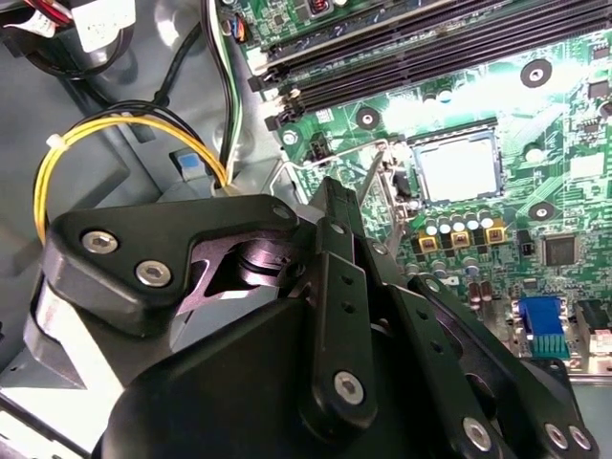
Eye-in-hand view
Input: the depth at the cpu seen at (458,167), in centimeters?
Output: 19
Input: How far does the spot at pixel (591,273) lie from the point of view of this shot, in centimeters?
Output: 22
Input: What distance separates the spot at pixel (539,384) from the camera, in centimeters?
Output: 9
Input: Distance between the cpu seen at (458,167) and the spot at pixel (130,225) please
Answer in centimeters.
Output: 16
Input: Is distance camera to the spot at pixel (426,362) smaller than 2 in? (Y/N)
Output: N.
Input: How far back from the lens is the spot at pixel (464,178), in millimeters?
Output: 193
